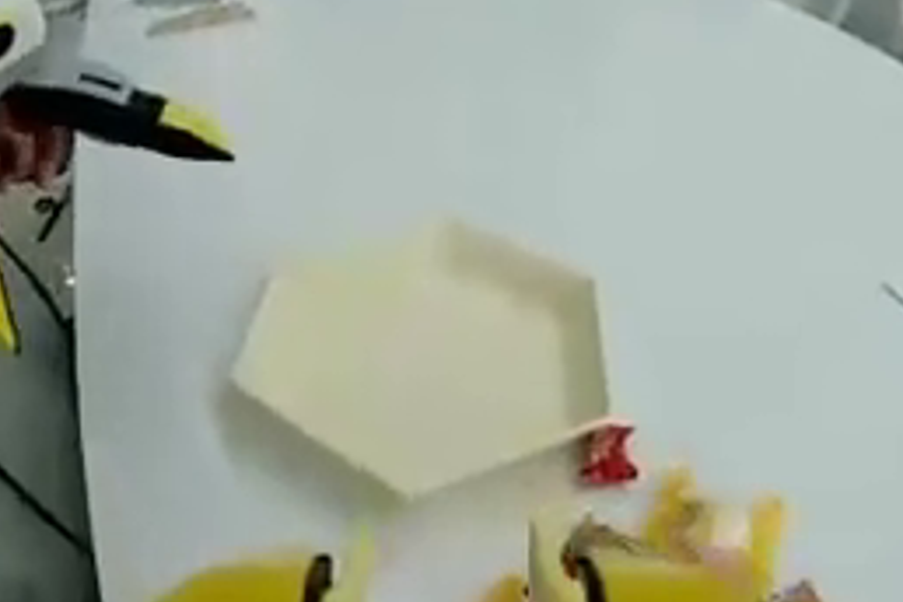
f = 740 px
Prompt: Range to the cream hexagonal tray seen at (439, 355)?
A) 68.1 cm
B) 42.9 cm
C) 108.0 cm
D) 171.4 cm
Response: B

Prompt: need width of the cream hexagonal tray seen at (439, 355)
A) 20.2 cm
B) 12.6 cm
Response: A

